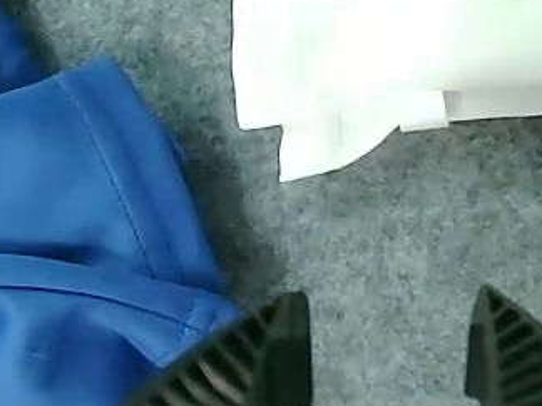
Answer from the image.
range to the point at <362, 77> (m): 0.205
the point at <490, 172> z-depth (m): 0.216
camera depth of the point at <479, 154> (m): 0.216
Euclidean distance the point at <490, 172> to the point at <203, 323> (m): 0.093
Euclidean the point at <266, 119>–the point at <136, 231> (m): 0.047
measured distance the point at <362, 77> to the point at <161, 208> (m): 0.066
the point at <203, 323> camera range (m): 0.210
